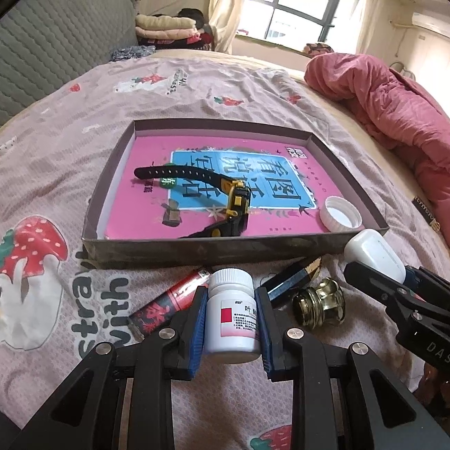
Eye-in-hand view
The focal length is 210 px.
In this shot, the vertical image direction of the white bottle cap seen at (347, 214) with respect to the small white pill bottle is up.
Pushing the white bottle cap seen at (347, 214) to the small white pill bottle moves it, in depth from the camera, closer
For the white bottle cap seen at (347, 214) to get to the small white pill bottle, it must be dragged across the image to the left.
